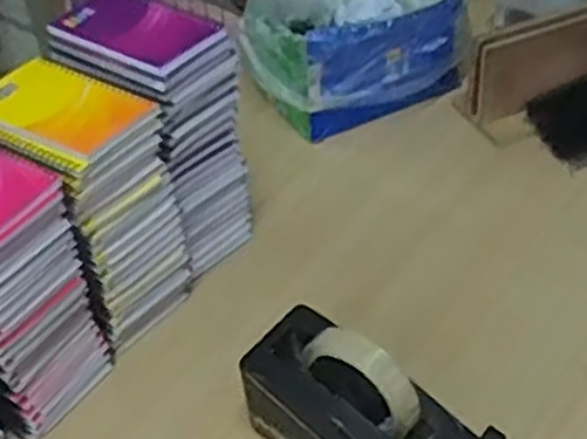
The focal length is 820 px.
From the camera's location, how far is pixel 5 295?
59.5 centimetres

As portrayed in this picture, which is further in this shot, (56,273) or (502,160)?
(502,160)

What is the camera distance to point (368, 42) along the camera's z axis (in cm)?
91.5

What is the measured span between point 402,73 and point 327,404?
1.648ft

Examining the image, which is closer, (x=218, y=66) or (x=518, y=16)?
(x=218, y=66)

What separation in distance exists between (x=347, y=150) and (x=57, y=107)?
0.382 metres

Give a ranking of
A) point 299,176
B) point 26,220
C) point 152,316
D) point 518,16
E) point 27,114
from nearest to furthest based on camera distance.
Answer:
point 26,220, point 27,114, point 152,316, point 299,176, point 518,16

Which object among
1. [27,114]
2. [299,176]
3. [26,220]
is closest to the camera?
[26,220]

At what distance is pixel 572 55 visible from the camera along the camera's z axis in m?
0.974

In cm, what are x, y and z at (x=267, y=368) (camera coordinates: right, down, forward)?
(-2.0, 11.5, 63.4)

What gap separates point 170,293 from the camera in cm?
79.5

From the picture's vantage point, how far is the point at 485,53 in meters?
0.934

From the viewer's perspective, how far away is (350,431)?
594 millimetres

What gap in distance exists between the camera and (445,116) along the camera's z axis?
1.014 m

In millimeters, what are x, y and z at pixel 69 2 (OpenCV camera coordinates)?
(-670, -650, 2501)

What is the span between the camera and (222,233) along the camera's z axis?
834 millimetres

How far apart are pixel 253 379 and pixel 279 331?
4.3 centimetres

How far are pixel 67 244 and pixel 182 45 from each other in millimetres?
209

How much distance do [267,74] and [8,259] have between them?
48.2 centimetres

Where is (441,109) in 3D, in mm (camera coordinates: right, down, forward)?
(185, -138, 1022)

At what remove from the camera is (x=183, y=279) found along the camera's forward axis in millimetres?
795

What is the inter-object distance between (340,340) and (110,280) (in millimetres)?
220
